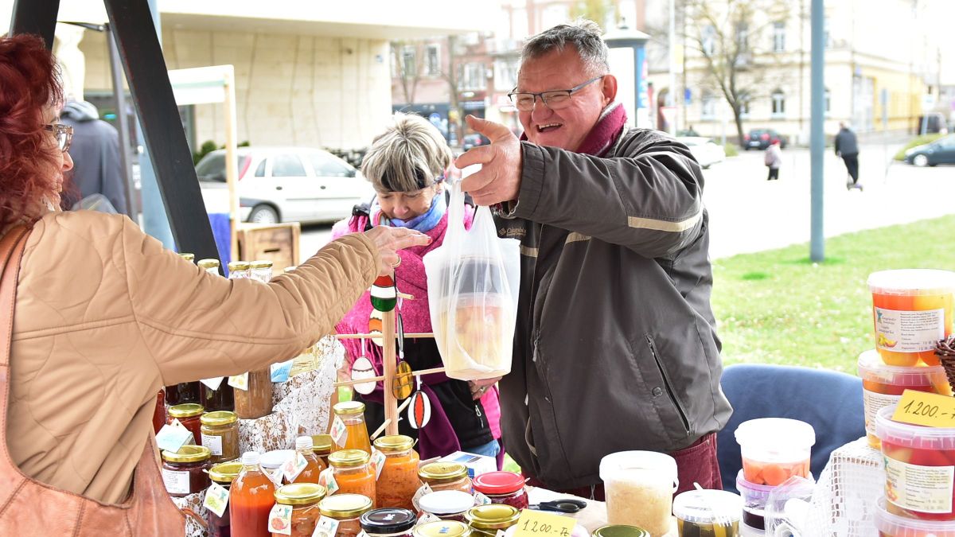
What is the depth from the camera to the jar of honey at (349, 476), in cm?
183.4
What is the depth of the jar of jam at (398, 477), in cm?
195.2
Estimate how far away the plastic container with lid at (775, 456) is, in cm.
178.9
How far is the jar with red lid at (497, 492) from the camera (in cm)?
190.7
